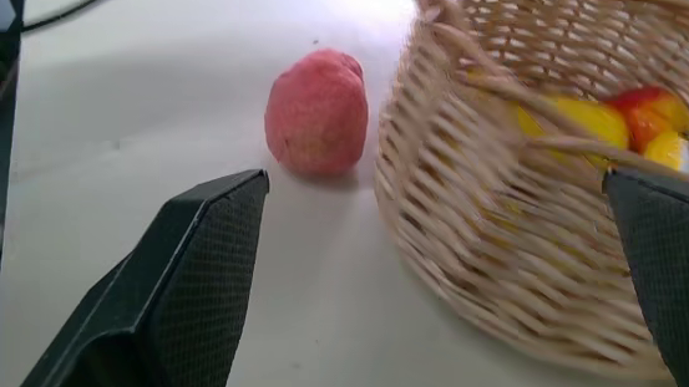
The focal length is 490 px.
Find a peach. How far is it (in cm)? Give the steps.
Location: (317, 110)
Edges: (315, 51), (315, 176)
Size in pixels = 176 - 51 = 125 px
Real size ≈ 6.4 cm
Depth = focal length * real size / size in pixels = 490 * 6.4 / 125 = 25.1 cm
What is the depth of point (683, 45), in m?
0.279
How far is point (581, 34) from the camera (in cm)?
29.7
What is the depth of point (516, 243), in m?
0.175
